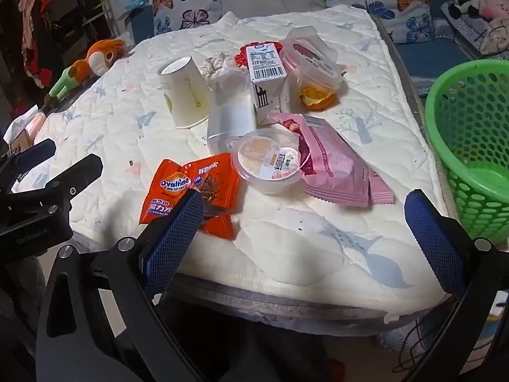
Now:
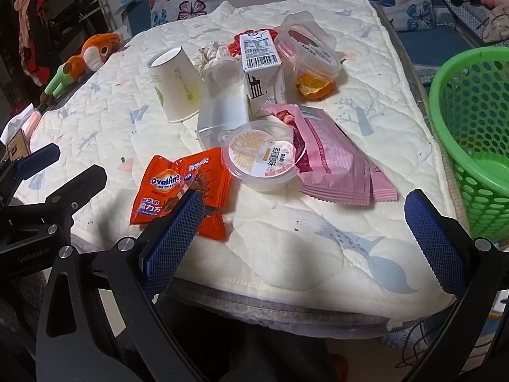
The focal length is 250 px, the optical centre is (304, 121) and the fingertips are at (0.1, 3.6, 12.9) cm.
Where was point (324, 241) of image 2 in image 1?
[326, 240]
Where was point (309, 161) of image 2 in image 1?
[313, 166]
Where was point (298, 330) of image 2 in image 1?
[299, 326]
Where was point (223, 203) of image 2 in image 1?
[231, 204]
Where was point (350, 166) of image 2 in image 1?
[351, 170]
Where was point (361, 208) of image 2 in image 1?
[360, 210]
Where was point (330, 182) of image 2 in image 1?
[332, 184]
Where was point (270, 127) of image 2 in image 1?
[276, 134]
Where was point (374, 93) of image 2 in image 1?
[373, 104]
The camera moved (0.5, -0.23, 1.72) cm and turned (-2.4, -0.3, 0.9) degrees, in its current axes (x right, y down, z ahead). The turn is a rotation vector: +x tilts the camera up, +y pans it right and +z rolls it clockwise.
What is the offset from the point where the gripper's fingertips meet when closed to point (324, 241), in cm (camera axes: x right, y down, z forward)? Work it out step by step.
In image 1: (326, 240)
Lens distortion: large, but it mostly cancels out here
Without the rotation = (326, 240) rotated by (2.4, 0.3, -0.9) degrees = (329, 227)
Disparity in y = 227 - 241 = -14 px
Pixels from centre = 227 - 121 = 106 px
Depth = (focal length * move down - pixels from centre * move ahead) / disparity = (250 * (-0.23) - 106 * 1.72) / (-14) = (-57.5 - 182.32) / (-14) = -239.82 / (-14) = 17.1 cm
Right of the camera ≈ 1.5 cm
Down from the camera ≈ 9.0 cm
From the fingertips = (right, down, depth) - fingertips = (1.5, 9.0, 17.1) - (0.1, 3.6, 12.9) = (1.4, 5.4, 4.2) cm
Between the fingers? no
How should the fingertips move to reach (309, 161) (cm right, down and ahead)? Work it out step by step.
In image 1: (313, 166)
Lens distortion: small
Without the rotation = (313, 166) rotated by (2.4, 0.3, -0.9) degrees = (315, 155)
Disparity in x = 315 - 309 = 6 px, too small to triangulate
Depth ≈ 17.2 cm
Right of the camera = (x - centre x) * depth / focal length = (309 - 304) * 17.2 / 250 = 0.3 cm
Down from the camera = (y - centre y) * depth / focal length = (161 - 121) * 17.2 / 250 = 2.8 cm
From the fingertips = (right, down, depth) - fingertips = (0.3, 2.8, 17.2) - (0.1, 3.6, 12.9) = (0.2, -0.8, 4.3) cm
Between the fingers? no
